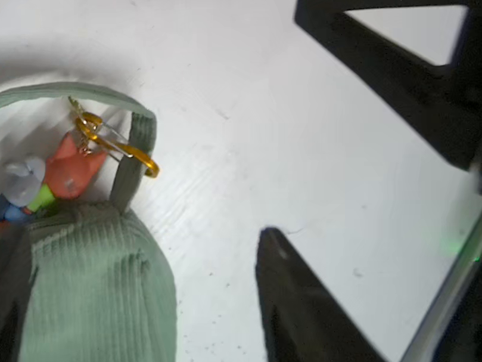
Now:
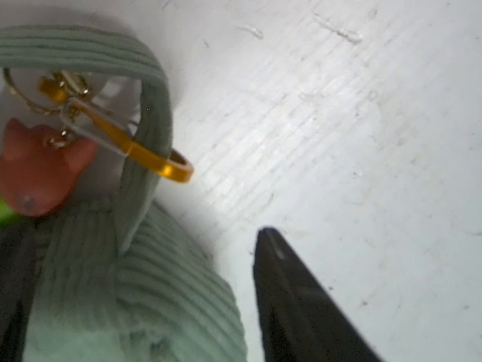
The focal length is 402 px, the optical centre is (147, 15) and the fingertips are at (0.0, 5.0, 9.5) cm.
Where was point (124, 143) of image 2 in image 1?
[128, 148]
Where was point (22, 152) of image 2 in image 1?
[69, 154]
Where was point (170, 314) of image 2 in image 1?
[149, 243]
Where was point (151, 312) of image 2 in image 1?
[143, 242]
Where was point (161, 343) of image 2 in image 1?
[146, 262]
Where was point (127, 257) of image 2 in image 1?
[128, 214]
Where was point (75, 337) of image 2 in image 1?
[103, 257]
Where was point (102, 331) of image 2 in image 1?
[119, 252]
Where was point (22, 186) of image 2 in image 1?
[65, 177]
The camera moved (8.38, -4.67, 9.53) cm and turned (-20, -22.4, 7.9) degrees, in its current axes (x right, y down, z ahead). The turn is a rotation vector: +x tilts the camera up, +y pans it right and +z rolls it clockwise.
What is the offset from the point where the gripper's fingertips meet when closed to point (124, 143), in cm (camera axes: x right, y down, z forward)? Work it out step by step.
In image 1: (128, 148)
Lens distortion: small
Without the rotation = (128, 148) rotated by (20, 22.4, -7.9) degrees = (298, -4)
Shift in x = 298 − 124 = 174 px
Pixels from centre = 298 − 147 = 151 px
Depth = (focal length × move right − pixels from centre × move ahead) ÷ shift = (402 × 8.38 − 151 × 9.53) ÷ 174 = (3368.76 − 1439.03) ÷ 174 = 1929.73 ÷ 174 = 11.1 cm
Right of the camera ≈ -0.6 cm
Down from the camera ≈ 3.3 cm
Offset = (right, down, depth) − fingertips = (-0.6, 3.3, 11.1) − (0.0, 5.0, 9.5) = (-0.6, -1.7, 1.6) cm
If I closed now, would that point be between the fingertips? no
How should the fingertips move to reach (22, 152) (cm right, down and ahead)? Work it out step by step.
In image 1: (69, 154)
Lens distortion: small
Without the rotation = (69, 154) rotated by (20, 22.4, -7.9) degrees = (239, 6)
Shift in x = 239 − 22 = 217 px
Pixels from centre = 239 − 147 = 92 px
Depth = (focal length × move right − pixels from centre × move ahead) ÷ shift = (402 × 8.38 − 92 × 9.53) ÷ 217 = (3368.76 − 876.76) ÷ 217 = 2492 ÷ 217 = 11.5 cm
Right of the camera ≈ -3.6 cm
Down from the camera ≈ 3.7 cm
Offset = (right, down, depth) − fingertips = (-3.6, 3.7, 11.5) − (0.0, 5.0, 9.5) = (-3.6, -1.3, 2.0) cm
If I closed now, would that point be between the fingertips? no
